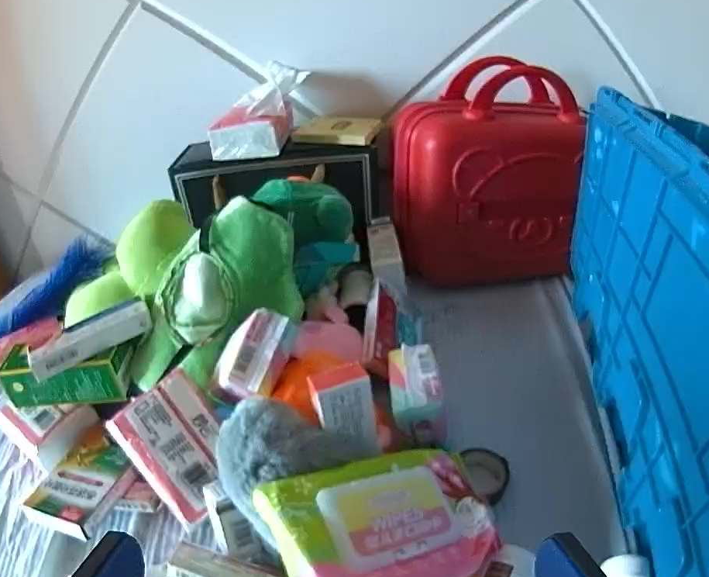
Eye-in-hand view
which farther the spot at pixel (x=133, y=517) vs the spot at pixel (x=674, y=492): spot at pixel (x=133, y=517)
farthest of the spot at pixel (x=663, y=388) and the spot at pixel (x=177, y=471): spot at pixel (x=177, y=471)
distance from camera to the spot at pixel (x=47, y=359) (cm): 38.8
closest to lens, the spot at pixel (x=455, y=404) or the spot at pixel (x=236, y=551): spot at pixel (x=236, y=551)
